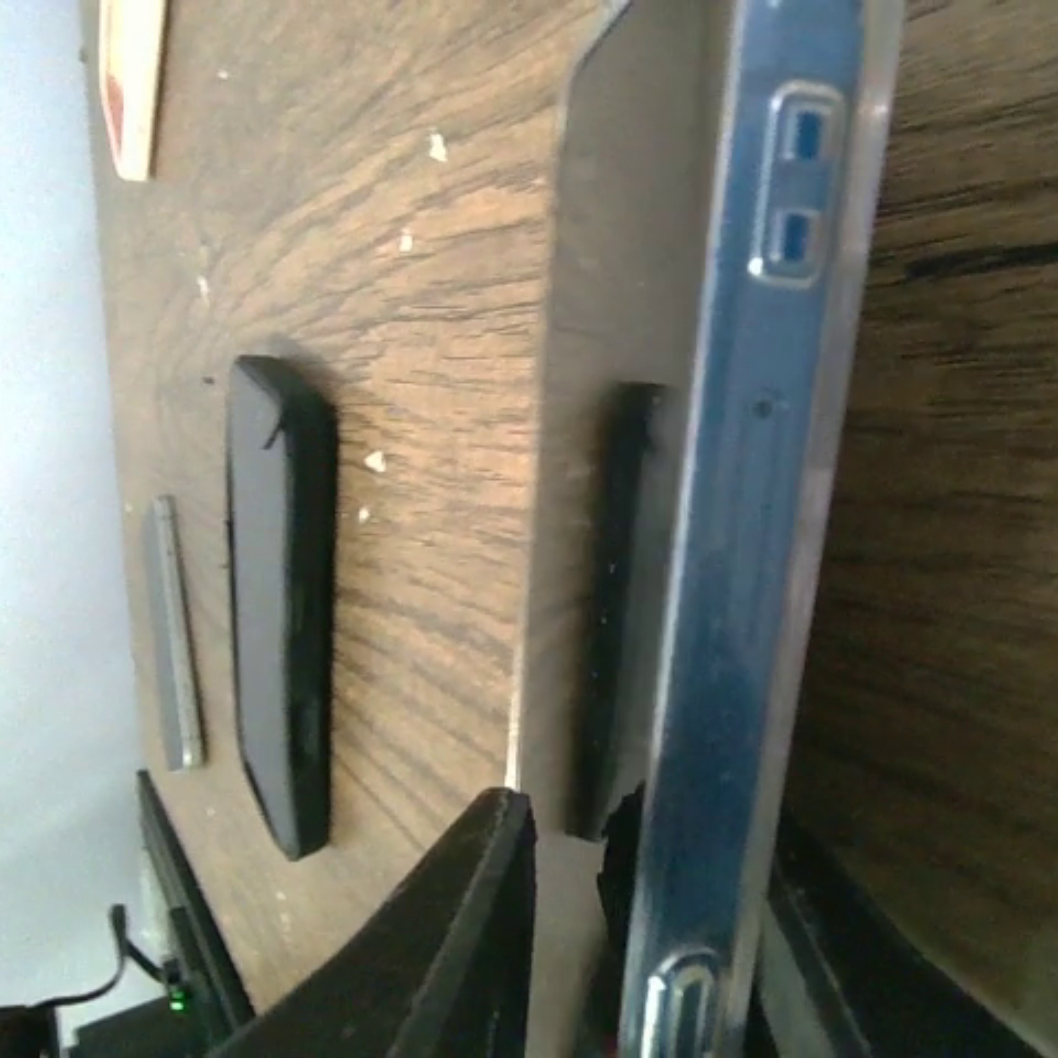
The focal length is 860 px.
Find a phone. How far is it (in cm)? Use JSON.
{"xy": [281, 463], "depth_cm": 22.8}
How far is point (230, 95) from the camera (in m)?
0.289
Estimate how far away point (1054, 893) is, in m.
0.079
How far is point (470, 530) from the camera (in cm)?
17.1
